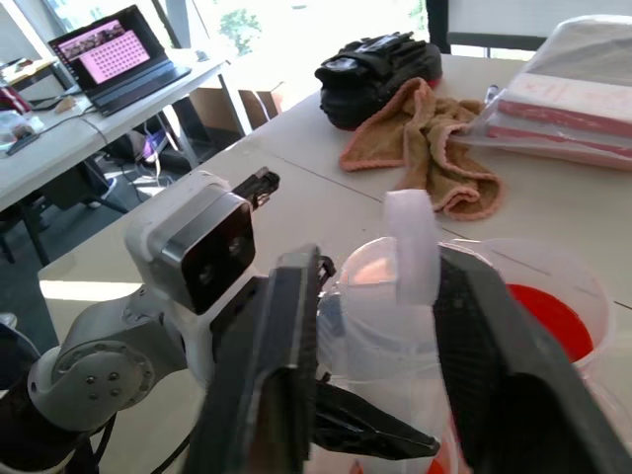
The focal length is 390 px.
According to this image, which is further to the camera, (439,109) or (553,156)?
(439,109)

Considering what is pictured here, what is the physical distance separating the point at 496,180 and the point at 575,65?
0.180 meters

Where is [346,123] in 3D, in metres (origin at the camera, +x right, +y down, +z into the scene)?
(0.052, -0.176, 0.621)

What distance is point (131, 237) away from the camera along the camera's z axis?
0.152 m

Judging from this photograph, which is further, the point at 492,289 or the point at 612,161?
the point at 612,161

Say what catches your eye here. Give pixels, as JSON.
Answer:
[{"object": "larger cup", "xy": [555, 292]}]

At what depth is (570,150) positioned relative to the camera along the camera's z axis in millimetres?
411

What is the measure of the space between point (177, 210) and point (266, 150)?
553mm

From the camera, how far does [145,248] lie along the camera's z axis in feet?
0.485

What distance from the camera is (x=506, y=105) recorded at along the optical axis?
44.4cm

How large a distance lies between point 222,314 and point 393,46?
1.908 ft

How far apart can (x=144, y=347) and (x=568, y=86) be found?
1.611ft

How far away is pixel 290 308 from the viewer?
68mm

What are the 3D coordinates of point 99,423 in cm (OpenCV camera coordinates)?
(-12.4, 10.9, 22.4)

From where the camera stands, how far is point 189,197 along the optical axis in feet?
0.523

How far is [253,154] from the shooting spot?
27.19 inches

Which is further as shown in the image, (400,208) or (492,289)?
(400,208)

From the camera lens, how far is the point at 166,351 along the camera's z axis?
21.5 cm
